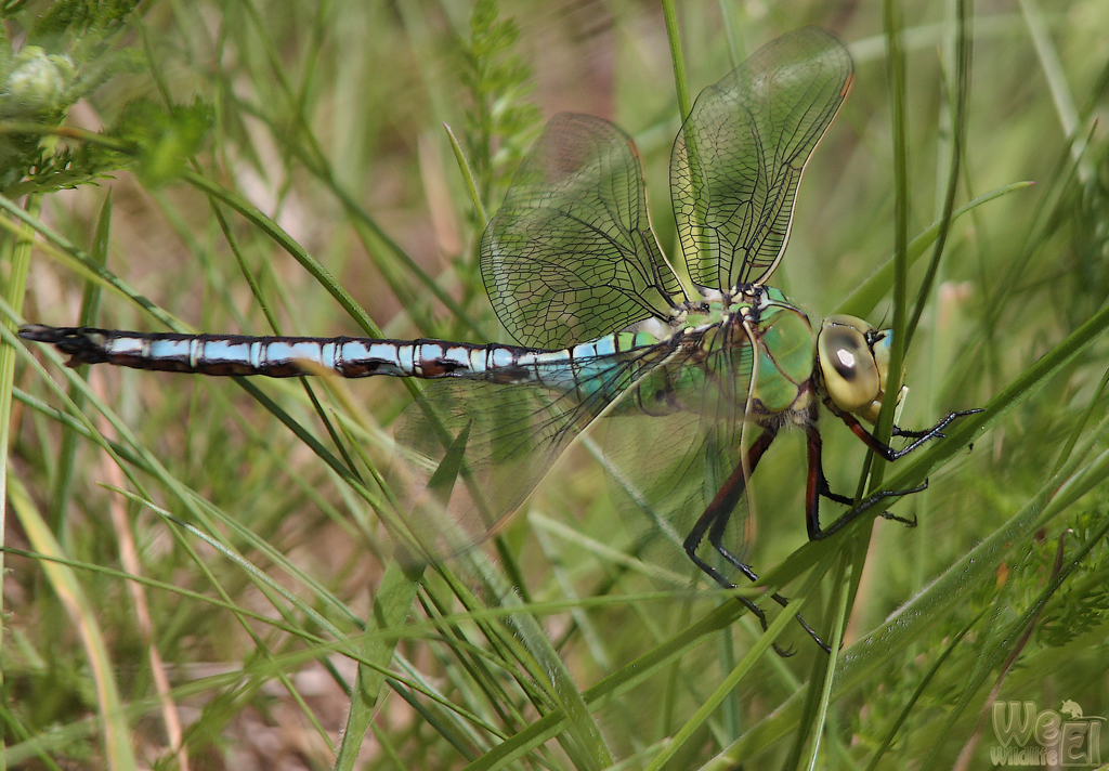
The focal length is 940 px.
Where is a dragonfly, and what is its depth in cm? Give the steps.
Position in the image: (617, 327)
Endpoints: (26, 334), (890, 334)
Apparent size = 890 - 26 = 864 px
True size ≈ 7.4 cm
Depth = focal length · true size / apparent size = 940 · 7.4 / 864 = 8.1 cm
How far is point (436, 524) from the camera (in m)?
0.062
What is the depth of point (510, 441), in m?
0.074
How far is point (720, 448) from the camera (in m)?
0.074
